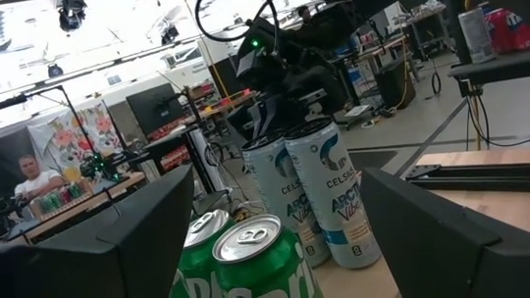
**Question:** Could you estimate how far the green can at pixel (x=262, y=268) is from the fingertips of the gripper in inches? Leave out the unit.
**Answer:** 4.7

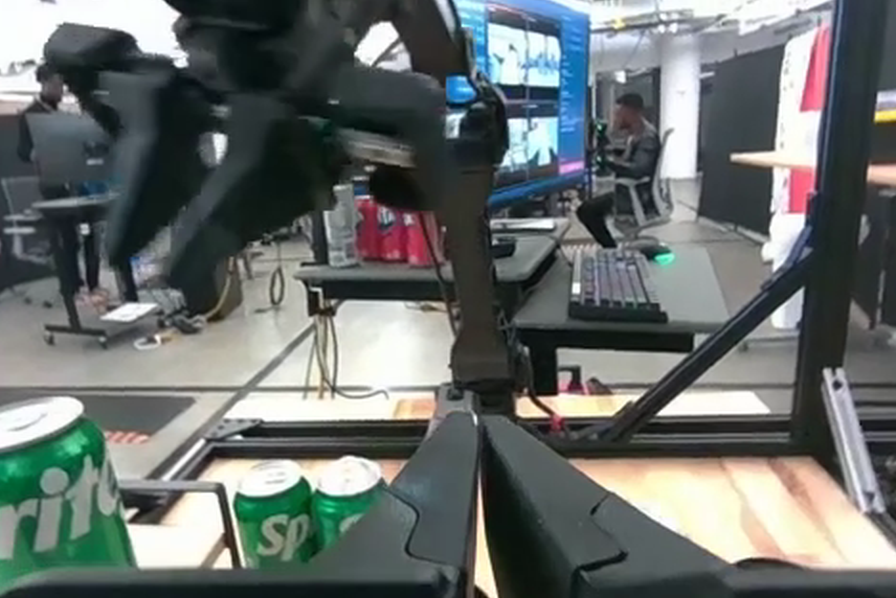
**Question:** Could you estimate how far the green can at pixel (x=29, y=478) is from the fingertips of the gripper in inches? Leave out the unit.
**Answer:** 10.1

